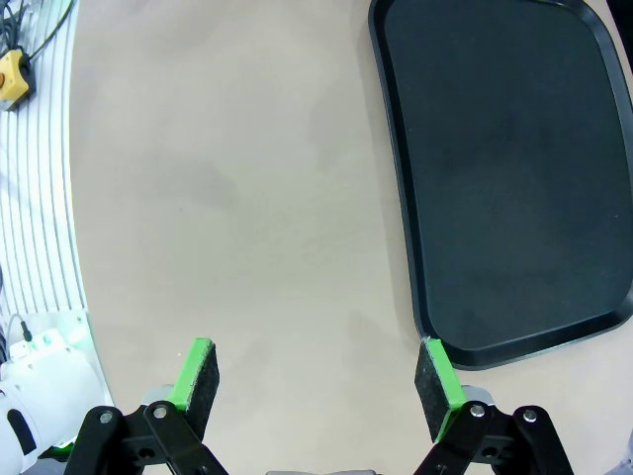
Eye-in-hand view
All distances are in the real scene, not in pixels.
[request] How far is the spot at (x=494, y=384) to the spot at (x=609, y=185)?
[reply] roughly 0.223 m
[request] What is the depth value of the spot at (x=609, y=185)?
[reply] roughly 0.259 m
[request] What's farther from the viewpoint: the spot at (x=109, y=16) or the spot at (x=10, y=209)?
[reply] the spot at (x=10, y=209)
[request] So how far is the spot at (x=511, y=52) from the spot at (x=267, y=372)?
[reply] roughly 0.359 m
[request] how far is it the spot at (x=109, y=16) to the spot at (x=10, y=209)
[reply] roughly 0.393 m
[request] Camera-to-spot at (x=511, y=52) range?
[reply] roughly 0.254 m
